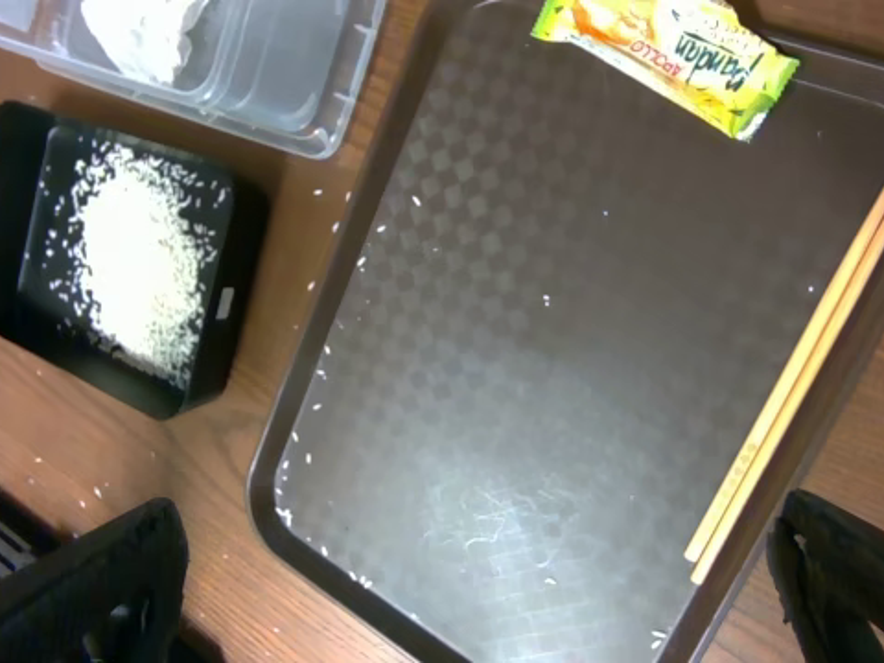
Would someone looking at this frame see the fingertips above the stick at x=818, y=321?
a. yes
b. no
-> b.
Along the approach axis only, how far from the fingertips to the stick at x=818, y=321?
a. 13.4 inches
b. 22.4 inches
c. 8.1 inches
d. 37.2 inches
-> c.
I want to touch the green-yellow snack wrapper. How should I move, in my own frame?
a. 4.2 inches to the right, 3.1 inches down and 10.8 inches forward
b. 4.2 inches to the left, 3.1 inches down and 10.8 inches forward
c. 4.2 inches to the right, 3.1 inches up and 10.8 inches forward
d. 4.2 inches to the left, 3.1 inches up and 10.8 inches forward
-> c.
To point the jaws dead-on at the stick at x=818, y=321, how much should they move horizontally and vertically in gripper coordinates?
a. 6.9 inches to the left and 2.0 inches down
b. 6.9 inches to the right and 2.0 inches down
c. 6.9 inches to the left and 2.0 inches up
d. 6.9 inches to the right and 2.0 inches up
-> b.
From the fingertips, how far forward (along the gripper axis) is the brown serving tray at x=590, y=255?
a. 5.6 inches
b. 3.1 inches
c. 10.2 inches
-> c.
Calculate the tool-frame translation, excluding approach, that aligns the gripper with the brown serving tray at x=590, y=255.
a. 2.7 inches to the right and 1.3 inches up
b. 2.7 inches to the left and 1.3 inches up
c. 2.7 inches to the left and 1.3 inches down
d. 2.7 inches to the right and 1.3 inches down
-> d.
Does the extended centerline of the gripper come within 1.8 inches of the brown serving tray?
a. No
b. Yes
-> a.
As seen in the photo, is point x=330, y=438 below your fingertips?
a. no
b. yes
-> a.
